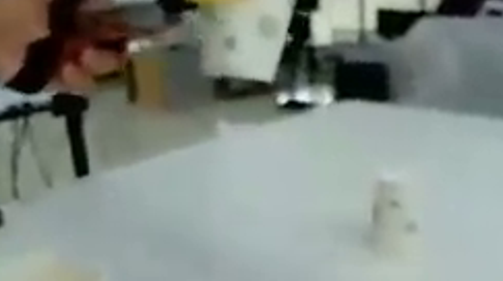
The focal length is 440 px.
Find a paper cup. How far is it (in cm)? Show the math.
Position in the image: (243, 34)
Endpoints: (207, 8), (288, 28)
Apparent size = √((288 - 207)² + (28 - 8)²) = 83 px
True size ≈ 5.7 cm
Depth = focal length · true size / apparent size = 440 · 5.7 / 83 = 30.2 cm
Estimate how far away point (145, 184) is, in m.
0.666
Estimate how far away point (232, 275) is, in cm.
40.9
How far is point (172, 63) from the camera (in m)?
5.458
